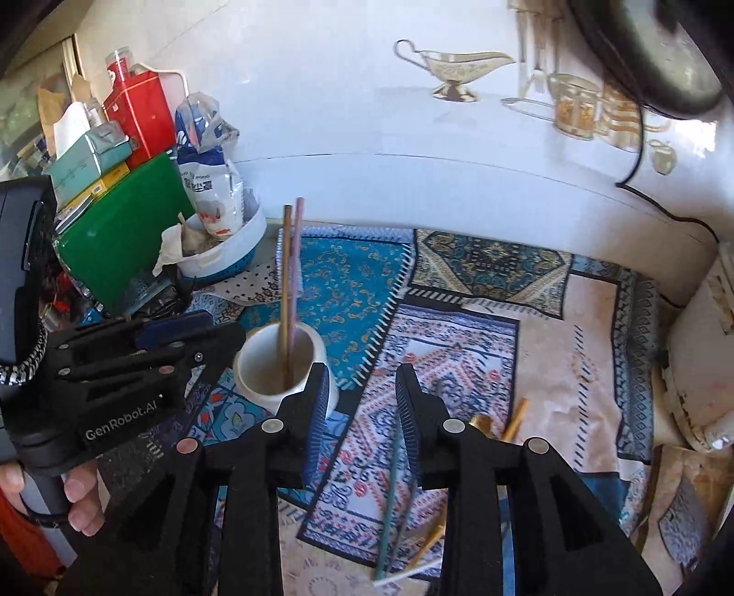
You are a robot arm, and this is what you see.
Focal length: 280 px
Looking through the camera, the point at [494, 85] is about 21 cm away.
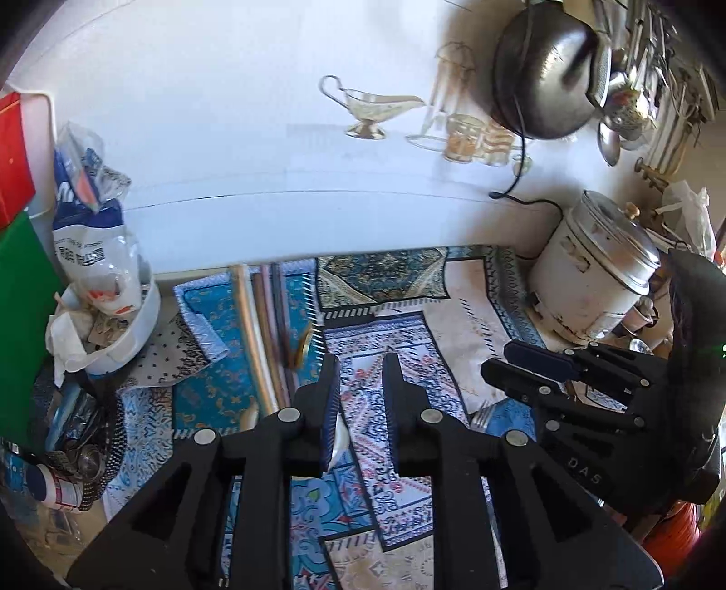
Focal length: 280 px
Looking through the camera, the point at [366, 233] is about 44 cm away.
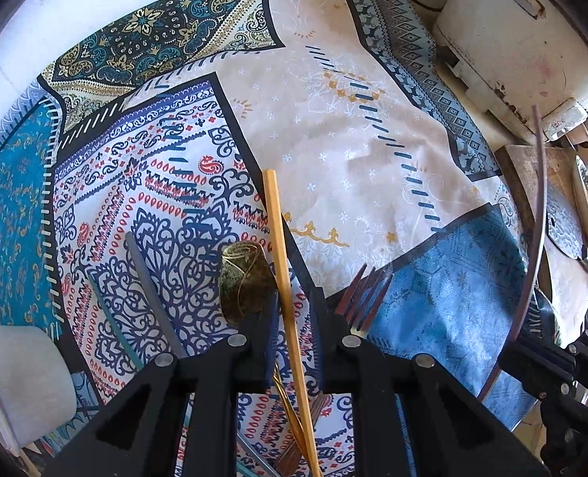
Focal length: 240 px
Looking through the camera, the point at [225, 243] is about 13 cm away.
